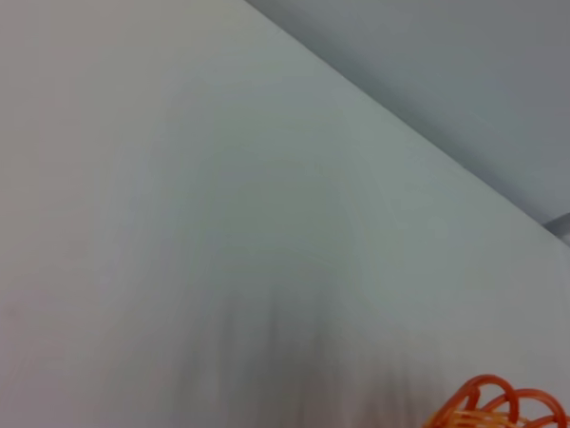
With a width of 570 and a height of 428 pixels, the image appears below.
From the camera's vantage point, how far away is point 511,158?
450 millimetres

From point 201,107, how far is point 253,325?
106mm

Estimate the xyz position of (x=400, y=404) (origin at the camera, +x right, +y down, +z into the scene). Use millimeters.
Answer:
(54, 90, 274)

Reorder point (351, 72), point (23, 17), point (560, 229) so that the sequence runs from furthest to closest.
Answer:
point (560, 229), point (351, 72), point (23, 17)

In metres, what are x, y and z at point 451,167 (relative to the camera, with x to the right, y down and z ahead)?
(0.123, -0.034, 0.432)

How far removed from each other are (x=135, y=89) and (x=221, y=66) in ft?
0.21

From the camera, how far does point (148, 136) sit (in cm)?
24.1

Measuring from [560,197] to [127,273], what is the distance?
0.40 meters

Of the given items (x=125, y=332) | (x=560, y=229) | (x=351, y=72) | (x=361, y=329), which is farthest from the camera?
(x=560, y=229)

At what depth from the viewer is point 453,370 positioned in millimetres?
317

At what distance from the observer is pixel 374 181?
349mm

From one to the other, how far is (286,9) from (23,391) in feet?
0.92

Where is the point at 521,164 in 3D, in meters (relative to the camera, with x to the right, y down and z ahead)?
(0.182, -0.039, 0.454)

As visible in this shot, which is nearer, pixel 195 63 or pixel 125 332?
pixel 125 332

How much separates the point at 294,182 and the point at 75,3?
12.8 cm

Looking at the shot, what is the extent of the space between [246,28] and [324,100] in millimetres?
62

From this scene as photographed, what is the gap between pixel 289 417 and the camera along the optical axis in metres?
0.23

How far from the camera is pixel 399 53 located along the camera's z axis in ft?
1.26

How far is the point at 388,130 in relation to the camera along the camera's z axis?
0.39 m

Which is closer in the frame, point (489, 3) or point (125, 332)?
point (125, 332)

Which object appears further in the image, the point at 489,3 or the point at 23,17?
the point at 489,3

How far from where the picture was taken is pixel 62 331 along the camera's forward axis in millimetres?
180

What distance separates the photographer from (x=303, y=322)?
0.833 feet
